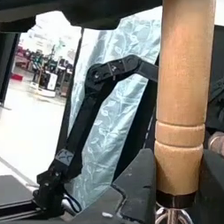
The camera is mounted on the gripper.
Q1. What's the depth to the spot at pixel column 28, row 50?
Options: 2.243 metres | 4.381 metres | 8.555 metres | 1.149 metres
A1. 4.381 metres

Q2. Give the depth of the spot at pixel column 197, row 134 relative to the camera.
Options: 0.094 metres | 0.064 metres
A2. 0.094 metres

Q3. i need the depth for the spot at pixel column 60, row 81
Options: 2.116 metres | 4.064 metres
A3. 4.064 metres

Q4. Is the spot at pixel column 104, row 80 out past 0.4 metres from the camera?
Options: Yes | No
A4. Yes

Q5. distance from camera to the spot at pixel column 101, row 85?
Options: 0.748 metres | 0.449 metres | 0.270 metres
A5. 0.748 metres

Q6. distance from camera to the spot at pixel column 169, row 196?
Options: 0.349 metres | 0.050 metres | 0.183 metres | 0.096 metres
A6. 0.096 metres

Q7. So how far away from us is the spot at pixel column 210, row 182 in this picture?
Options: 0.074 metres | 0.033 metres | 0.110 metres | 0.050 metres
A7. 0.074 metres

